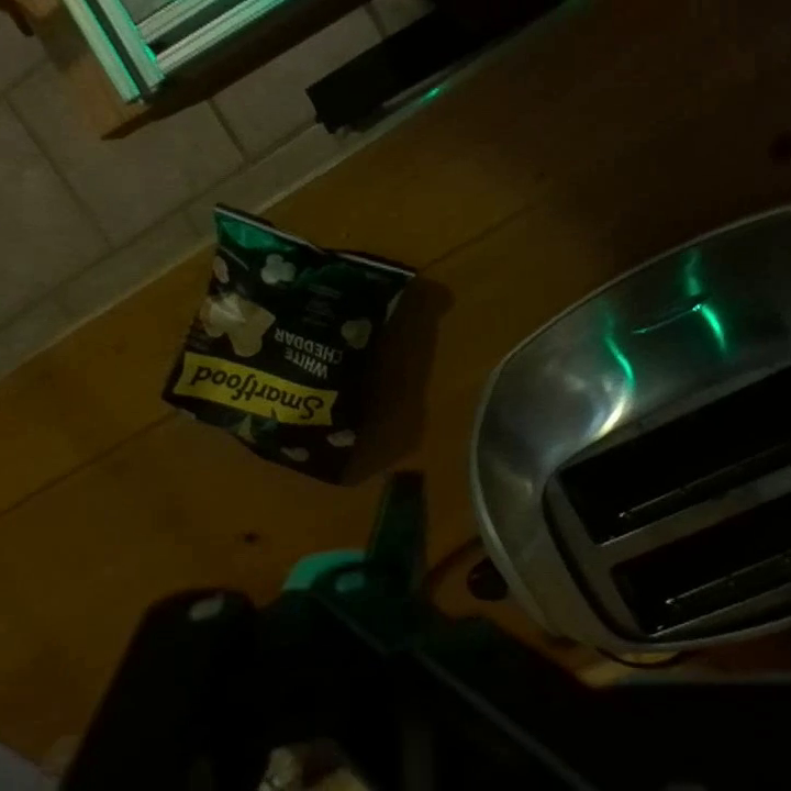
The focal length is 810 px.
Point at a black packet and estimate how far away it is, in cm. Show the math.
Position in the image: (298, 305)
Edges: (246, 444), (313, 245)
Apparent span = √((313 − 246)² + (444 − 245)²) = 210 px
Physical span ≈ 13.5 cm
Distance from the camera = focal length × physical span ÷ apparent span = 810 × 13.5 ÷ 210 = 52.1 cm
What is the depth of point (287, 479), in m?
0.567
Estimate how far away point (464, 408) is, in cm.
53.3
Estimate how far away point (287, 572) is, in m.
0.594
